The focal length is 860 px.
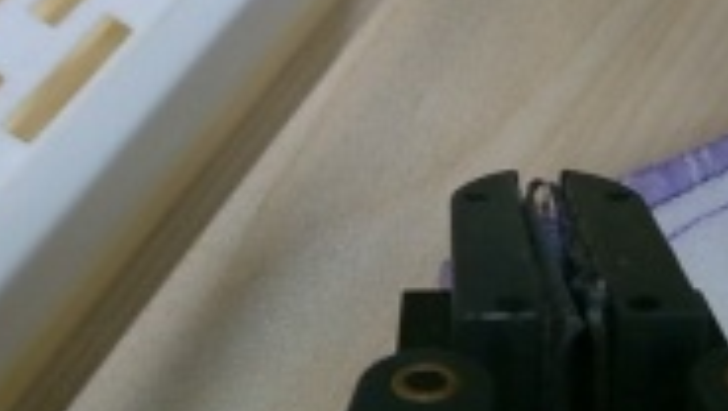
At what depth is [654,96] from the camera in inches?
5.45

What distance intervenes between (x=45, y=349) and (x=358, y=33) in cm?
6.6

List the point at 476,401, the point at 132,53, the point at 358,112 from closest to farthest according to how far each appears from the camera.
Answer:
the point at 476,401 < the point at 132,53 < the point at 358,112

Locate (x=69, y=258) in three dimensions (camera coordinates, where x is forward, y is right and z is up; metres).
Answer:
(0.111, -0.036, -0.006)

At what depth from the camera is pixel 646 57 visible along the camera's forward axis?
141 mm

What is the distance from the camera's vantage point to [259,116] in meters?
0.134

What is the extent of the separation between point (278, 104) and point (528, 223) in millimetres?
55

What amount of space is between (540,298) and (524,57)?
72mm

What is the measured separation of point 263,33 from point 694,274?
0.072m

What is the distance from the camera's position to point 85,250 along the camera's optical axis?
0.369ft

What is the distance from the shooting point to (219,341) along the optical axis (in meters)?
0.122

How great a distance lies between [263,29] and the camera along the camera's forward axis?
0.403 feet

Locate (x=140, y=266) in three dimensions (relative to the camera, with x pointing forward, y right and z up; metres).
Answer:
(0.125, -0.031, -0.008)

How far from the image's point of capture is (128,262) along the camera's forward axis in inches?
4.91

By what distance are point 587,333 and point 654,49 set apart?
80mm

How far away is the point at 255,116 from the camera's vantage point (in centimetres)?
13.4

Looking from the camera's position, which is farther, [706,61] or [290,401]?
[706,61]

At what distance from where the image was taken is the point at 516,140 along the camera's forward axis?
13.5cm

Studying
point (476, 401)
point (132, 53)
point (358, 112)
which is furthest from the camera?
point (358, 112)

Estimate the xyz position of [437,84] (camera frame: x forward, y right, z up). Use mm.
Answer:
(138, 12, 20)

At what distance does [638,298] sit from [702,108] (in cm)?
7.6

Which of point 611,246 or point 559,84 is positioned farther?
point 559,84
